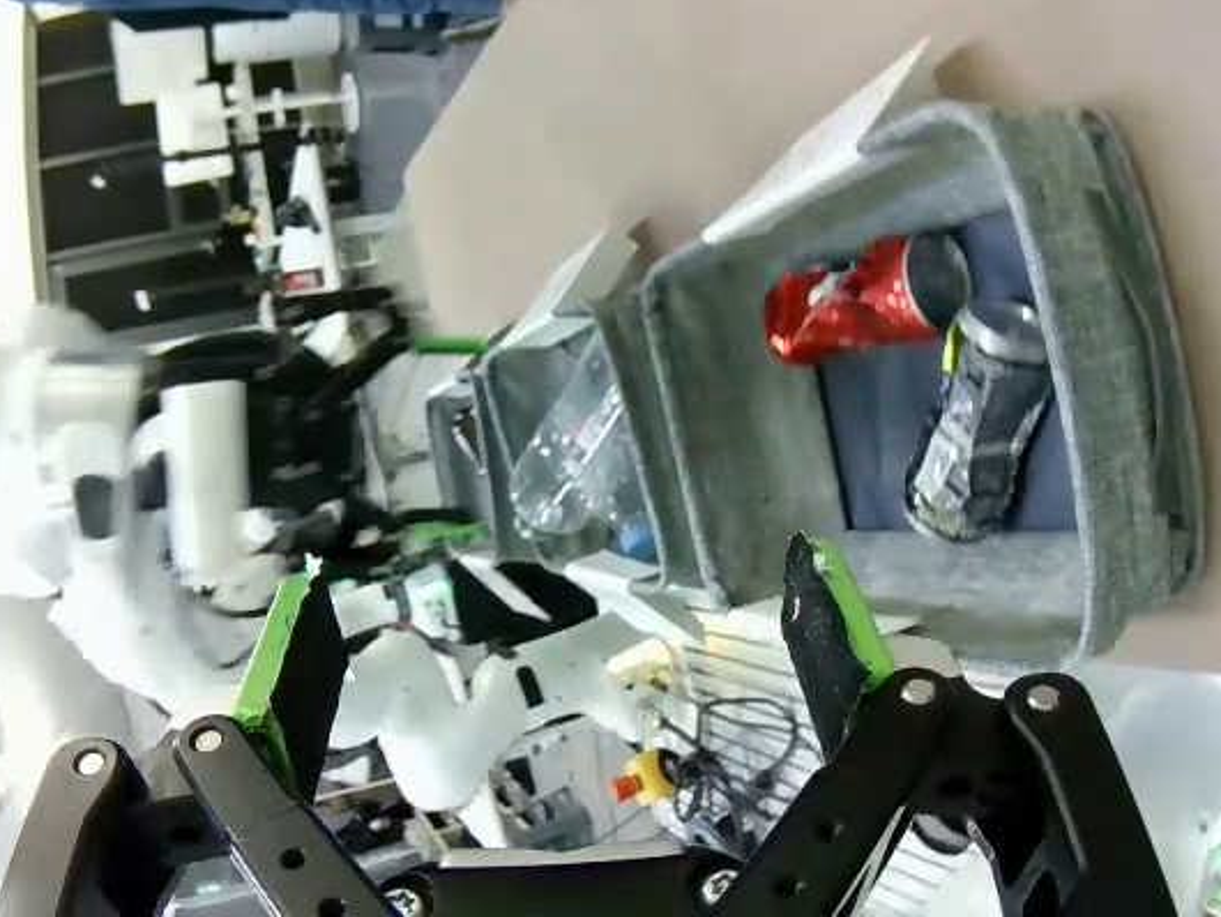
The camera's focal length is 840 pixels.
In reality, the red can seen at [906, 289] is 0.045 metres wide.
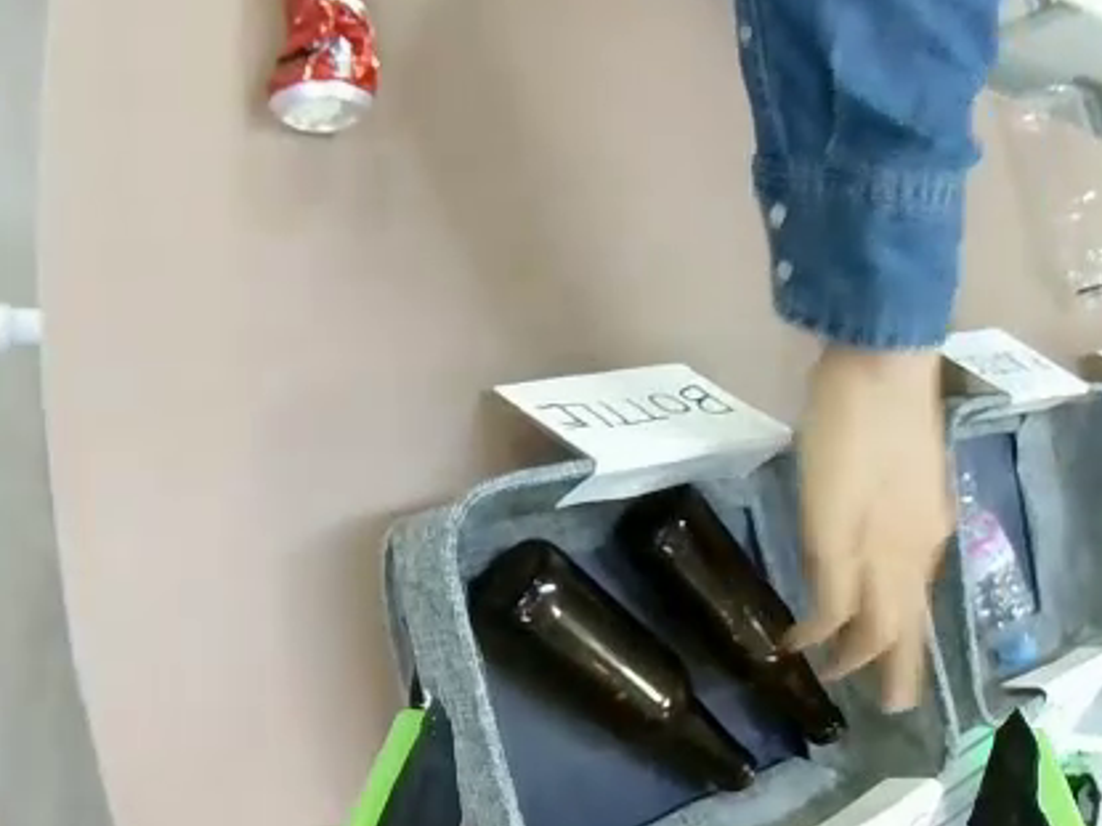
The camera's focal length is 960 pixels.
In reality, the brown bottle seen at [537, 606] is 0.050 metres wide.
